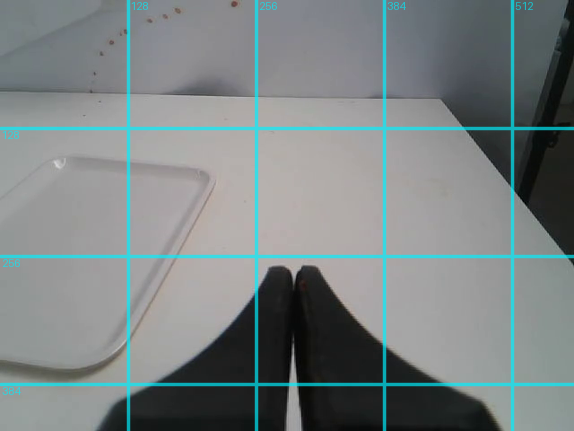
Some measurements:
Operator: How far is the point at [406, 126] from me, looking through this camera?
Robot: The camera sees the point at [406, 126] at a depth of 653 millimeters.
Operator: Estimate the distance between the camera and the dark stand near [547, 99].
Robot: The dark stand near [547, 99] sits 716 millimeters from the camera.
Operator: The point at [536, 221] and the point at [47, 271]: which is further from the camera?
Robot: Comparing the point at [47, 271] and the point at [536, 221], the more distant object is the point at [536, 221].
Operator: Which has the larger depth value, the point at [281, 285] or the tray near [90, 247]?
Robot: Depth comparison of the point at [281, 285] and the tray near [90, 247]: the farther is the tray near [90, 247].
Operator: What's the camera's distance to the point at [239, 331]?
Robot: The scene depth at the point at [239, 331] is 82 millimeters.
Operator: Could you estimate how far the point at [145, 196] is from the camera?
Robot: The z-distance from the camera to the point at [145, 196] is 479 millimeters.
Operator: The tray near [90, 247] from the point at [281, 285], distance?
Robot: The vector from the tray near [90, 247] to the point at [281, 285] has a length of 353 millimeters.
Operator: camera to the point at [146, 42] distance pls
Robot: The point at [146, 42] has a depth from the camera of 694 millimeters.
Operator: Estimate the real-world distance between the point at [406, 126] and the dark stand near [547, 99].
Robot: Measured in 3D, the distance from the point at [406, 126] to the dark stand near [547, 99] is 255 millimeters.
